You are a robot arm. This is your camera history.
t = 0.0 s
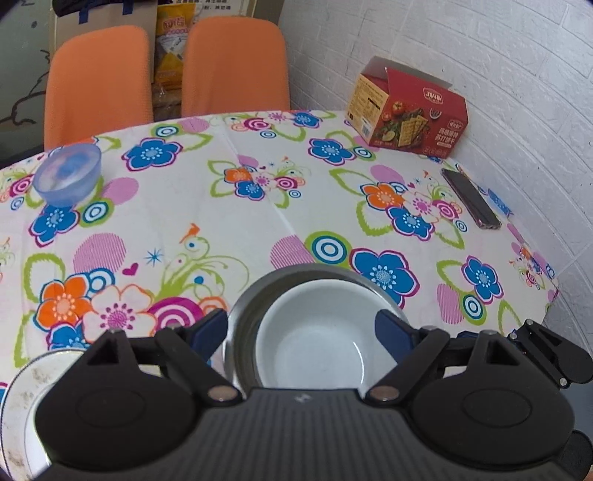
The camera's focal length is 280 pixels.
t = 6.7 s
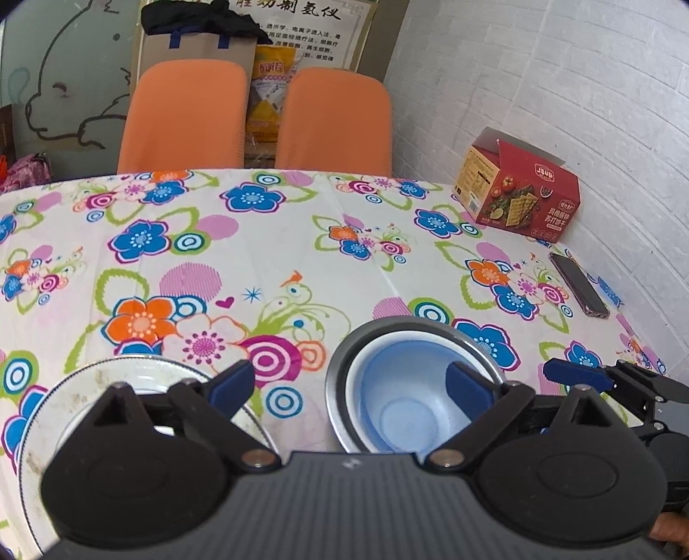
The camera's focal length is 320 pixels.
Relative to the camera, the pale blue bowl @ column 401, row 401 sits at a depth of 0.243 m.
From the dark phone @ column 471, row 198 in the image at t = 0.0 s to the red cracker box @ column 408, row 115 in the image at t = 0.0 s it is 0.199 m.
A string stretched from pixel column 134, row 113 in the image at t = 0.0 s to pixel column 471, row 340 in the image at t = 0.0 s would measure 0.865 m.
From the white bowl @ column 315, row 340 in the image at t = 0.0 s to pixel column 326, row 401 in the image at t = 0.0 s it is 0.175 m.
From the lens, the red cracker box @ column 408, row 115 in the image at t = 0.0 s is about 0.441 m away.
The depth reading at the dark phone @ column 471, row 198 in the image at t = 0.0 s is 0.458 m.
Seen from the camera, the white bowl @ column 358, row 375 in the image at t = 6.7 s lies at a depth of 0.199 m.
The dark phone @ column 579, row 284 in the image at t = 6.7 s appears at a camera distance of 0.468 m.
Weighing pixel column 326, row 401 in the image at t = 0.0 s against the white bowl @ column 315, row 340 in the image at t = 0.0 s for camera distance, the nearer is pixel column 326, row 401 in the image at t = 0.0 s.
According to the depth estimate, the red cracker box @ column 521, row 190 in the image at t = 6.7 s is 0.492 m from the camera.
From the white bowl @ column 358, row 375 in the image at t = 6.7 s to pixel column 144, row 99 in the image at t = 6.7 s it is 0.901 m.
